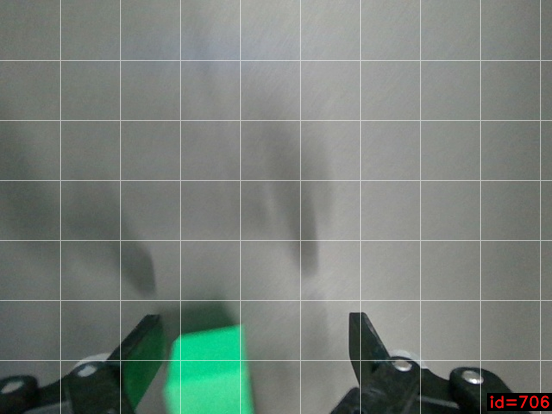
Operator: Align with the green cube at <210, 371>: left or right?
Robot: Going by the photo, left.
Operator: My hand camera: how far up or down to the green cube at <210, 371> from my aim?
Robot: Jog 0.007 meters down.
